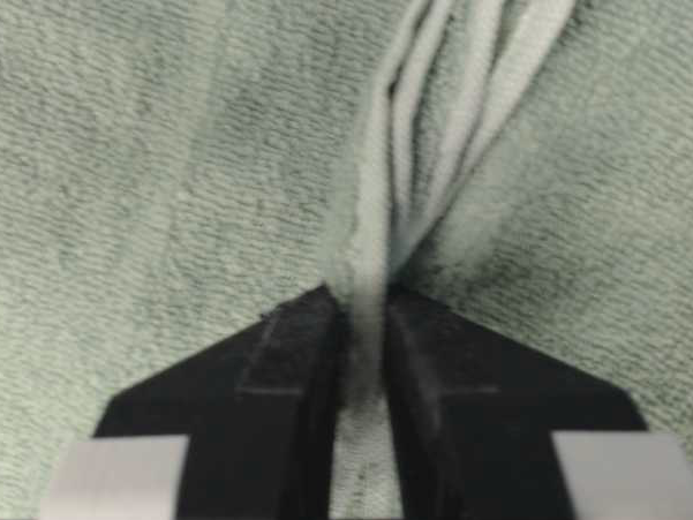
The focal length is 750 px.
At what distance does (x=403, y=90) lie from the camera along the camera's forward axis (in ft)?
0.492

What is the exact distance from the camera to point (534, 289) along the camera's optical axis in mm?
161

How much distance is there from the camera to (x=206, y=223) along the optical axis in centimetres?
17.0

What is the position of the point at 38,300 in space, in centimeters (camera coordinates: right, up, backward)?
(-7.2, -0.9, -17.5)

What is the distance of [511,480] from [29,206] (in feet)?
0.445

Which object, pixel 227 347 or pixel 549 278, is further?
pixel 549 278

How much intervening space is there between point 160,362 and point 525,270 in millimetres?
87

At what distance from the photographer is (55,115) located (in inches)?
6.64

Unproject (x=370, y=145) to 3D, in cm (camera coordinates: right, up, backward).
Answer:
(0.5, 2.2, -14.8)

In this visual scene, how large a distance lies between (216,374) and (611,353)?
5.4 centimetres

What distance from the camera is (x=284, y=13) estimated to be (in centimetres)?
16.2

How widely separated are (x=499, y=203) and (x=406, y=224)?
0.021m

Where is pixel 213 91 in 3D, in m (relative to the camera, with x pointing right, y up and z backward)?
(-0.029, 0.037, -0.166)

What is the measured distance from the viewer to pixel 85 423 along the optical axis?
8.2 cm

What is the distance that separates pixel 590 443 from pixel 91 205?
12.7cm

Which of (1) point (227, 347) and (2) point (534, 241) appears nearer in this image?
(1) point (227, 347)

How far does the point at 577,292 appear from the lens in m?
0.161

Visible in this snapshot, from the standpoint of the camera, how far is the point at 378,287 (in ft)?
0.472

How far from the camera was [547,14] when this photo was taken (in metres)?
0.144

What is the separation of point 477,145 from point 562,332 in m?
0.051
